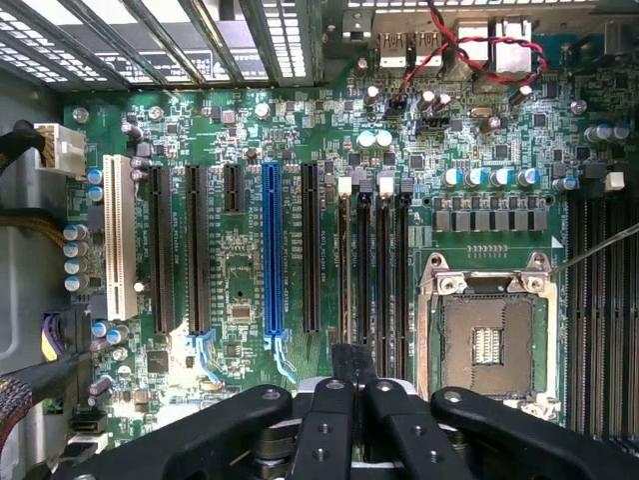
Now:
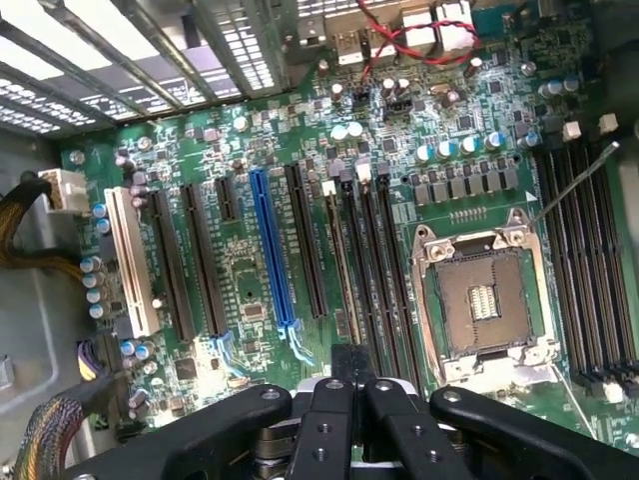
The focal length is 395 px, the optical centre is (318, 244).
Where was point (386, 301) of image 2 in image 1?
[385, 327]
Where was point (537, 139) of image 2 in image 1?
[575, 183]
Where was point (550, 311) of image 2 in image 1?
[555, 368]
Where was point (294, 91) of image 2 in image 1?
[325, 86]
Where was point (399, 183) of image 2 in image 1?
[420, 204]
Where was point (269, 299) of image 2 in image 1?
[259, 303]
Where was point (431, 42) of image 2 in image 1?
[484, 60]
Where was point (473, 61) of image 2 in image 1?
[523, 88]
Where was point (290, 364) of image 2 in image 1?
[269, 376]
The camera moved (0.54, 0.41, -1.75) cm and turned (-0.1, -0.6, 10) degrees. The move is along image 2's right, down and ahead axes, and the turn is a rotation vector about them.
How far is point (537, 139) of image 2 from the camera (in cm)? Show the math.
Match in image 1: (575, 183)
Lens distortion: small
Corrected for the turn = (575, 183) rotated by (0.1, 0.6, -10) degrees = (566, 138)
Parallax in x = 566 - 537 = 29 px
Pixels from centre = 566 - 318 = 248 px
Depth = (focal length * move right - pixels from centre * move ahead) / parallax = (395 * 0.54 - 248 * (-1.75)) / 29 = (213.3 - (-434)) / 29 = 647.3 / 29 = 22.3 cm
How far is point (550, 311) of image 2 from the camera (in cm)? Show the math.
Match in image 1: (555, 368)
Lens distortion: small
Corrected for the turn = (555, 368) rotated by (0.1, 0.6, -10) degrees = (579, 324)
Parallax in x = 579 - 550 = 29 px
Pixels from centre = 579 - 318 = 261 px
Depth = (focal length * move right - pixels from centre * move ahead) / parallax = (395 * 0.54 - 261 * (-1.75)) / 29 = (213.3 - (-456.75)) / 29 = 670.05 / 29 = 23.1 cm
